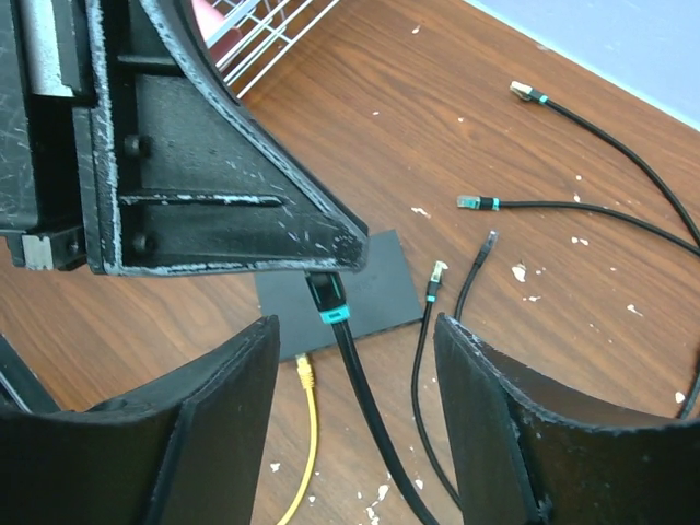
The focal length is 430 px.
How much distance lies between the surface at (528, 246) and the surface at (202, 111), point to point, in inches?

15.9 inches

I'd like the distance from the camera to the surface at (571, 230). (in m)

0.464 meters

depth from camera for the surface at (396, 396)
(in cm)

43.2 centimeters

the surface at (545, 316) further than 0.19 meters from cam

yes

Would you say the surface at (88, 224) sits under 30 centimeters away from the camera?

yes

